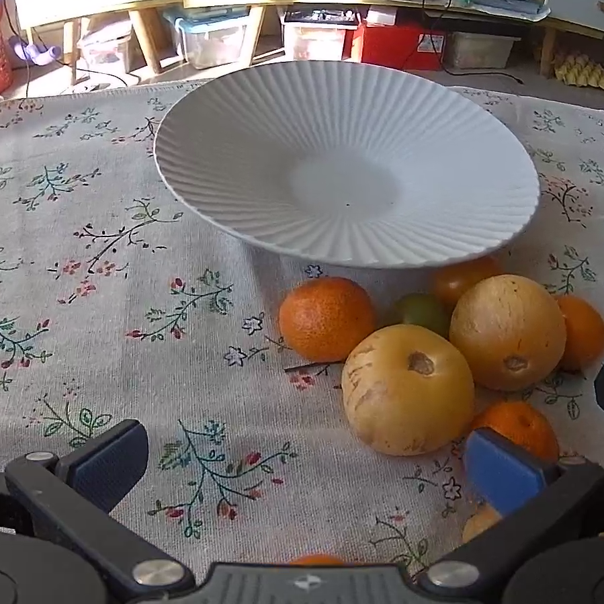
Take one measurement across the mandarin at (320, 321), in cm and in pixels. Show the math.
Actual size ≈ 3.6 cm
Edge pixels: (293, 349), (357, 285)
Size in pixels = √((357 - 293)² + (349 - 285)²) = 91 px
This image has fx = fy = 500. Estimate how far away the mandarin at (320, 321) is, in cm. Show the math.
Depth = focal length × actual size / size in pixels = 500 × 3.6 / 91 = 19.8 cm
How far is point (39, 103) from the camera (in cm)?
33.4
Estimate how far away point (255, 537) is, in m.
0.160
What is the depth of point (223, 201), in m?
0.231
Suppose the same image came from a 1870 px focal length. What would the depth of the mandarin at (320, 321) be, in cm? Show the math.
Depth = focal length × actual size / size in pixels = 1870 × 3.6 / 91 = 74.0 cm
